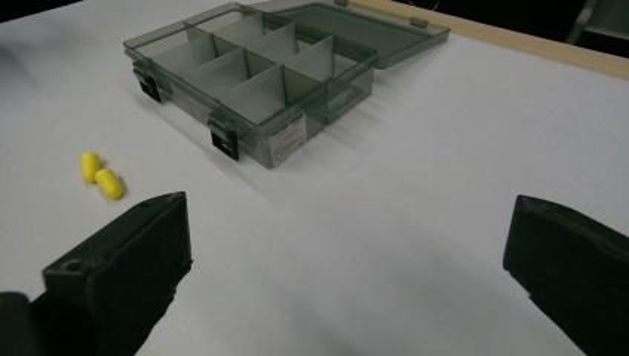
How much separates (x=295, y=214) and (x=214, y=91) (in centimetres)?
14.1

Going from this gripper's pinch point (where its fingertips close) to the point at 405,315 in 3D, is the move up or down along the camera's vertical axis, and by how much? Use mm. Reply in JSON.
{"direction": "down", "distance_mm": 60}

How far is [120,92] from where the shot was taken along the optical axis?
1.037 feet

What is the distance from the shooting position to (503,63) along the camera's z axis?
1.025 feet

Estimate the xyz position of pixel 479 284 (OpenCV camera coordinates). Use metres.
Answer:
(0.088, 0.056, 0.170)

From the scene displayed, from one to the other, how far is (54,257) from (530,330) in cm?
26.7

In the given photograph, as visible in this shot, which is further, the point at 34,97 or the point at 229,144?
the point at 34,97

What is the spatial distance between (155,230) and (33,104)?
13.65 inches

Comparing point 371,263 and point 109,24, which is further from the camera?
point 109,24

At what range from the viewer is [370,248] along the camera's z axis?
0.613ft

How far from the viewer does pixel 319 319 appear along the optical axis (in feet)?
0.529

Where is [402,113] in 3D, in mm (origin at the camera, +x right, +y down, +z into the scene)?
(75, -55, 269)

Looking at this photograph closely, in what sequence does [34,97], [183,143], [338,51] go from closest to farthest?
[183,143], [338,51], [34,97]

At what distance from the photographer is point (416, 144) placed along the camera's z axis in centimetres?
24.4

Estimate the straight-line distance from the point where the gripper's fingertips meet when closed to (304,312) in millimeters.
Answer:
80

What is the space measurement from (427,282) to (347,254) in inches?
1.78

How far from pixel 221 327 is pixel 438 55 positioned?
0.314 m

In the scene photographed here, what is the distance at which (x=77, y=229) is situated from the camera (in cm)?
20.8

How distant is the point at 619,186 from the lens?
207mm

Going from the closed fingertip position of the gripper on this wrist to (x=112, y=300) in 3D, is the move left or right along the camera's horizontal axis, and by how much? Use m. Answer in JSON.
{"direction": "left", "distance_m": 0.046}

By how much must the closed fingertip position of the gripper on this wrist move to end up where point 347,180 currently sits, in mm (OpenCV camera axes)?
(15, -7, 111)

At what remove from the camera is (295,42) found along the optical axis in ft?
1.044

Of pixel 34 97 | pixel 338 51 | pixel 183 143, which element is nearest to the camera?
pixel 183 143

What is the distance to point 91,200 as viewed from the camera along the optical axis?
0.224 meters

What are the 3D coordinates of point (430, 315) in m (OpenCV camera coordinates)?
(0.059, 0.068, 0.159)

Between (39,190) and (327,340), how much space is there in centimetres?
23.2

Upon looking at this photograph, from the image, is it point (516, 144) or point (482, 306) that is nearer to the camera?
point (482, 306)
